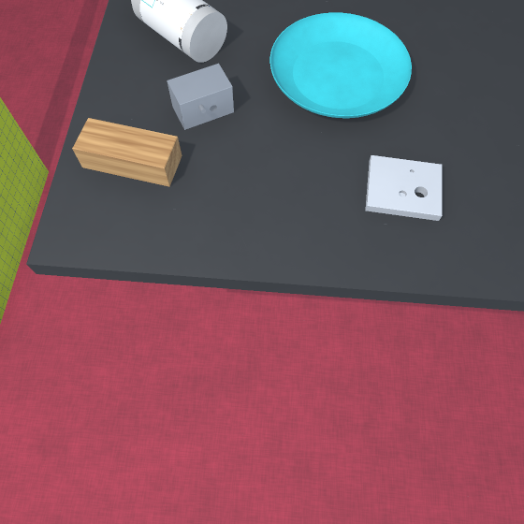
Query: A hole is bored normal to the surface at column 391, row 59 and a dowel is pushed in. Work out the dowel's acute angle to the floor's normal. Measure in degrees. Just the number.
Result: 26
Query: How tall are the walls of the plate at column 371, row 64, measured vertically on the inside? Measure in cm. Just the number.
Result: 2.0
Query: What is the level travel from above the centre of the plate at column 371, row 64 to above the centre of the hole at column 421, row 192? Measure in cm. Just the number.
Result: 19.9
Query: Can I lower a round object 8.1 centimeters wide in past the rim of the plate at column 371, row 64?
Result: yes
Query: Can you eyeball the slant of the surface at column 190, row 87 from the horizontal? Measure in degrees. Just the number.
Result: 0
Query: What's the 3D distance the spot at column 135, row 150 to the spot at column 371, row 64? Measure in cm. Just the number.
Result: 32.5
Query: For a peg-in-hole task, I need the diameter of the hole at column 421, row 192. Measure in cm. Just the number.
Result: 1.4
